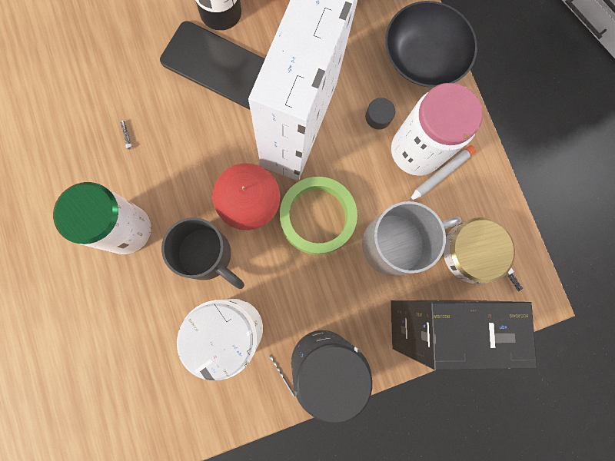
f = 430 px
Q: Is it the mug at (198, 251) or the can at (101, 219) that's closer to the camera? Tell me briefly.
A: Should be the can.
Q: Point (204, 53) — depth? Tell me briefly.
A: Approximately 59.7 cm.
Q: Any idea how far point (204, 53) is from the jar at (219, 338)? Tell me briefly.
A: I'd say 40.3 cm.
